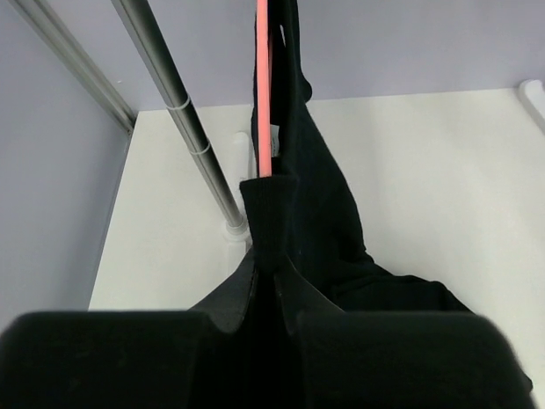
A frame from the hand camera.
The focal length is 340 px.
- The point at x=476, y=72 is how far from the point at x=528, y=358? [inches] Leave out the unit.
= 17.7
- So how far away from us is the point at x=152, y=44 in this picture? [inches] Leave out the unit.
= 9.1
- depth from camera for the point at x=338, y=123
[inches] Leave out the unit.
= 25.0
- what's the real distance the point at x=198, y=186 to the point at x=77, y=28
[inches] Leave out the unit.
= 12.3
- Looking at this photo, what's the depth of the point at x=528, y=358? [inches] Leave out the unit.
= 17.3
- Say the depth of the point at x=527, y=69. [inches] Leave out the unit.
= 22.6
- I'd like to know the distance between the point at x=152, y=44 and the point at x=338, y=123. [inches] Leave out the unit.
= 17.9
